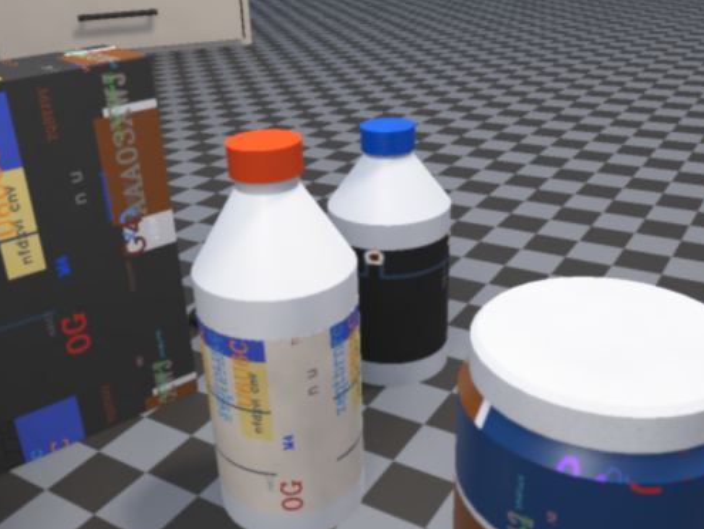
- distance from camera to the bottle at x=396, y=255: 42.0 cm
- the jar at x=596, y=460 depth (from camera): 20.1 cm
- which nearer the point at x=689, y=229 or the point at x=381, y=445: the point at x=381, y=445
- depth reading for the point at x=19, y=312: 37.0 cm
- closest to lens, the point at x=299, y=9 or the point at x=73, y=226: the point at x=73, y=226
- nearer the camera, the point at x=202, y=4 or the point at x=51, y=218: the point at x=51, y=218
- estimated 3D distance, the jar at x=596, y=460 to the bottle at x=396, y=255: 22.9 cm
